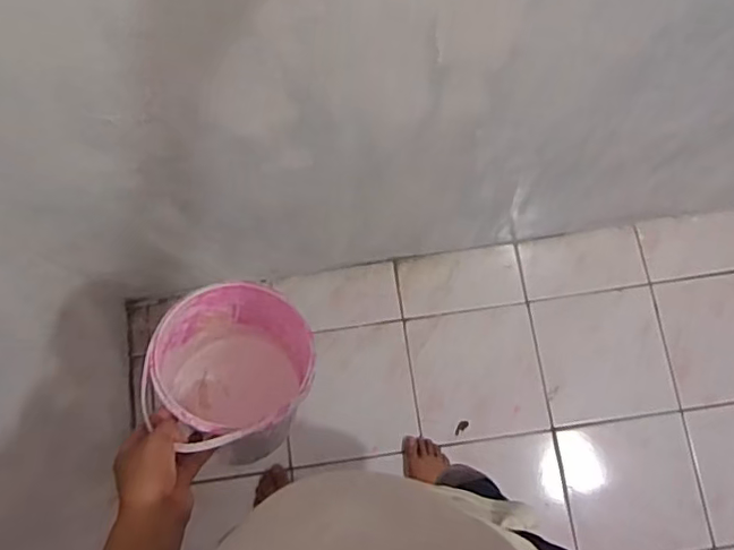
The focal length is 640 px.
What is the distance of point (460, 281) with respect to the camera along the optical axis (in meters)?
1.519

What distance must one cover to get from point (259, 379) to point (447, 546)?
0.541 metres

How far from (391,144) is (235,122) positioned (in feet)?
0.748

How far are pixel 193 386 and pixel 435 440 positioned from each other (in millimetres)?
737

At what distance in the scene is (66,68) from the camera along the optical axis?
2.061 ft

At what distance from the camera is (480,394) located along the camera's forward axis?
145.8 cm

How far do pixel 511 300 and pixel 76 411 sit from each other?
953mm

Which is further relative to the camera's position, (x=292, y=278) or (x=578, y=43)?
(x=292, y=278)

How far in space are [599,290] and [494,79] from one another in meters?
0.903

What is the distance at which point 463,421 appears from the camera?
145.4 centimetres

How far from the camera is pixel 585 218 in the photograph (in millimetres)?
1445

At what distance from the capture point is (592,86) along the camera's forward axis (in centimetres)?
80.4

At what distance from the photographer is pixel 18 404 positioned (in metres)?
1.000

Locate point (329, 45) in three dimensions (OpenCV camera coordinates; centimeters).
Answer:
(-3.8, -23.2, 64.4)

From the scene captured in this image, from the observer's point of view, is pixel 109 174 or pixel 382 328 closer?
pixel 109 174

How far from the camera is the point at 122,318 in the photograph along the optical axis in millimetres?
1451

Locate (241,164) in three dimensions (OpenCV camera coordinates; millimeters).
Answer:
(-172, -152, 875)

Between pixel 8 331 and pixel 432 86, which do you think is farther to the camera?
pixel 8 331

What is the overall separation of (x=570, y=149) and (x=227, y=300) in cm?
60.3

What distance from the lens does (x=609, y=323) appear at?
151.3cm

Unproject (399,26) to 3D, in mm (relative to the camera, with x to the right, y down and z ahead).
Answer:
(32, -249, 636)

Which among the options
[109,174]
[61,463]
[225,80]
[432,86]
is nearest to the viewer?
[225,80]

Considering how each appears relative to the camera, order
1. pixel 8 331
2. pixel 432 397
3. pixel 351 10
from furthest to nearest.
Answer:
1. pixel 432 397
2. pixel 8 331
3. pixel 351 10
